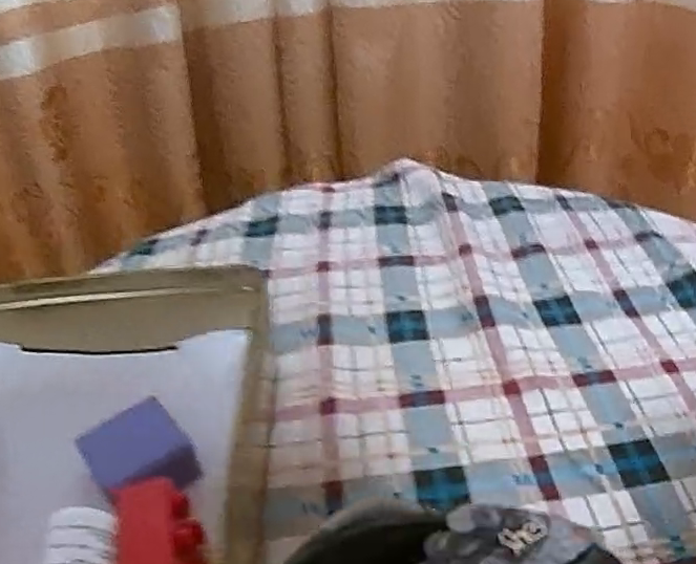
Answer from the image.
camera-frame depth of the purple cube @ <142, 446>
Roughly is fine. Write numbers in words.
Twenty-three centimetres
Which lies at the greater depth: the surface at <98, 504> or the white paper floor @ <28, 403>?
The white paper floor @ <28, 403>
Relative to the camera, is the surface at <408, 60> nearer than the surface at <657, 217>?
No
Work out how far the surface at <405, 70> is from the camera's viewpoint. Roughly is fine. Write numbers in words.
Fifty-six centimetres
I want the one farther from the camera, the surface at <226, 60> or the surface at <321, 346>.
The surface at <226, 60>
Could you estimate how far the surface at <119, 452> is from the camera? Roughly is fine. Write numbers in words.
Twenty-three centimetres
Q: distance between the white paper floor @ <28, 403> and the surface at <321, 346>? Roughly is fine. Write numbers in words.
Fifteen centimetres
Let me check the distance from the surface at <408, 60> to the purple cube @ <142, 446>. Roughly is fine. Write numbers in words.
Forty-four centimetres
